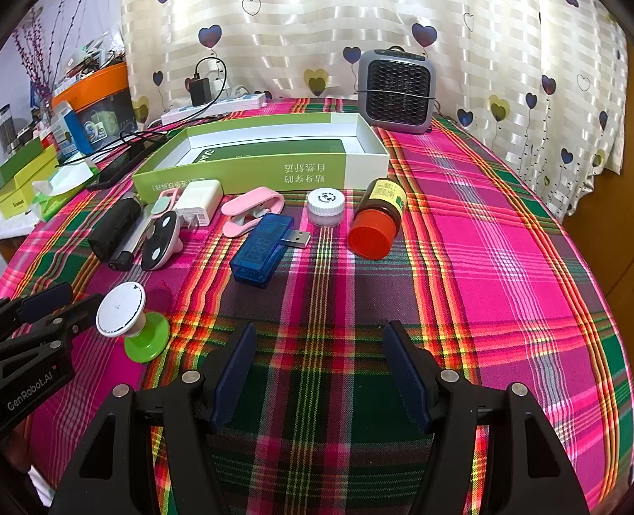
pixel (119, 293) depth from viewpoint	4.1 inches
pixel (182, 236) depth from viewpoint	7.1 inches
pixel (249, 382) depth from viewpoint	4.2 inches
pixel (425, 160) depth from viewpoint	10.9 inches
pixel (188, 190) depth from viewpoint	7.5 inches
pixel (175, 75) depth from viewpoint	19.0 inches
